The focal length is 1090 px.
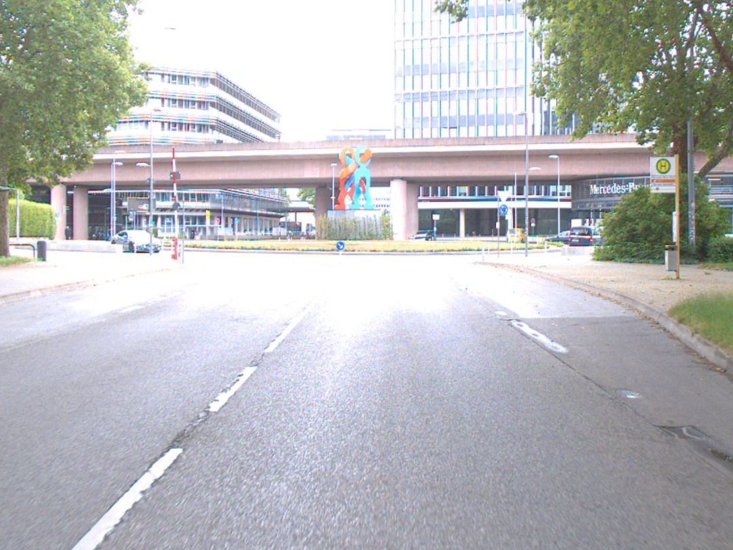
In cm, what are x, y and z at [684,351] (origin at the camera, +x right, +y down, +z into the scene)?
(431, 98, 1462)

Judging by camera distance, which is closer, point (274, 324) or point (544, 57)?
point (274, 324)

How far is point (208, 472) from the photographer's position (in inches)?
275

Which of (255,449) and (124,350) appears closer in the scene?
(255,449)

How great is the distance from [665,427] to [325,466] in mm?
3303

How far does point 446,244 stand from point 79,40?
39.7 metres

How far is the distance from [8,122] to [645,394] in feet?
121

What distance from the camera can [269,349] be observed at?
1430 centimetres

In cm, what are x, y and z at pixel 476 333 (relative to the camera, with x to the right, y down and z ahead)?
(176, 89, 1730)

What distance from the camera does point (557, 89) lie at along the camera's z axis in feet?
169

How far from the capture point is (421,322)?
19.2 m

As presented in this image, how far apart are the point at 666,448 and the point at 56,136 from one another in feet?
134

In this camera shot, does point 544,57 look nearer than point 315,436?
No

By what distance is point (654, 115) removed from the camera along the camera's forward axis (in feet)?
138

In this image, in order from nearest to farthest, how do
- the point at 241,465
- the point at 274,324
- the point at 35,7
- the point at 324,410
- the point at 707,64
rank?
the point at 241,465 → the point at 324,410 → the point at 274,324 → the point at 35,7 → the point at 707,64

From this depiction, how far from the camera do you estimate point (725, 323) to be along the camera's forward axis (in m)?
14.1

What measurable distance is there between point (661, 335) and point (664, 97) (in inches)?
1073

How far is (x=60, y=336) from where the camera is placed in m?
17.9

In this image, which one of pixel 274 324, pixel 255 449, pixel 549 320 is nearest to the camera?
pixel 255 449

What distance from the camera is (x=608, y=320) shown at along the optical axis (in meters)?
19.8

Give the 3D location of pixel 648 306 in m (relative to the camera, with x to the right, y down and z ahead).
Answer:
(5.58, 0.60, 21.31)

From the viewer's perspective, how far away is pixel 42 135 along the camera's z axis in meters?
45.3

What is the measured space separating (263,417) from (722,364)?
6430 mm
